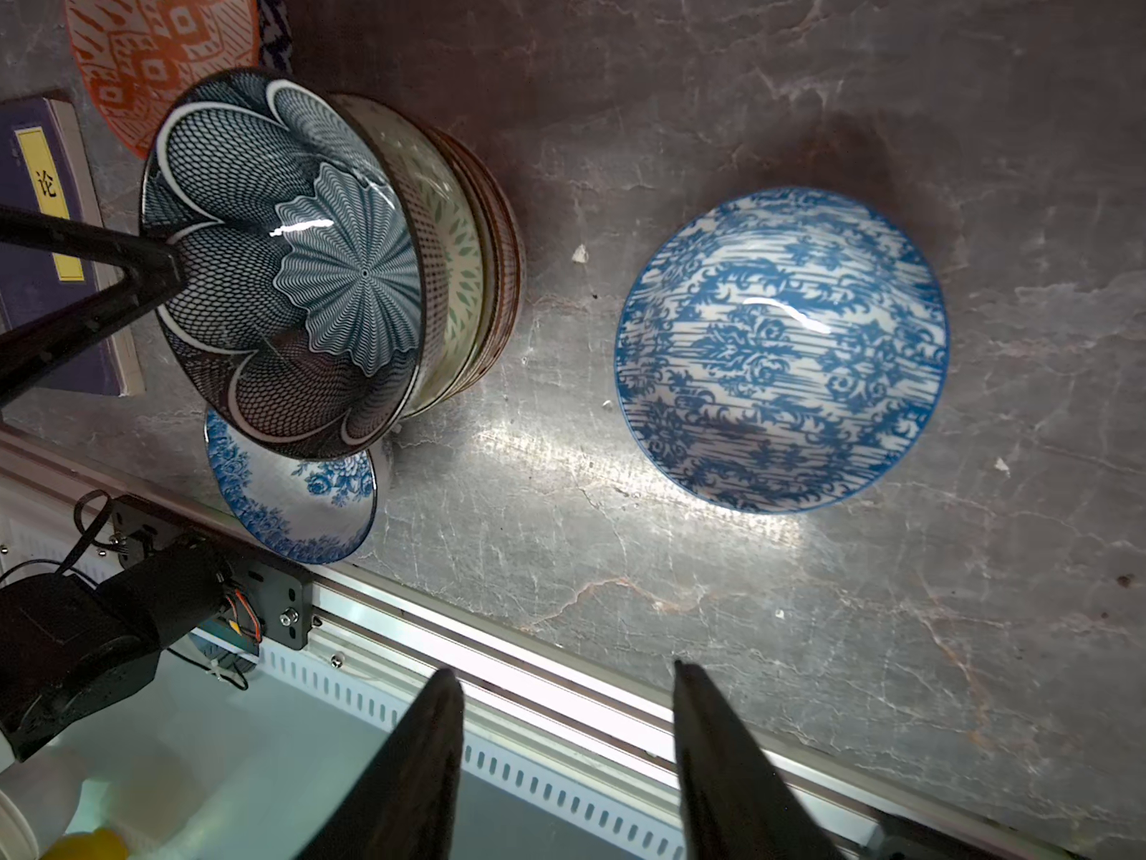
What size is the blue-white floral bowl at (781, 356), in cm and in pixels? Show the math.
Actual span: about 11.7 cm
Opposite edges: (681, 231), (883, 473)
Span in the image = sqrt((883 - 681)^2 + (473 - 231)^2) = 315 px
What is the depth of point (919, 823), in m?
0.291
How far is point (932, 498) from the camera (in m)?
0.234
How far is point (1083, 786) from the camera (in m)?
0.251
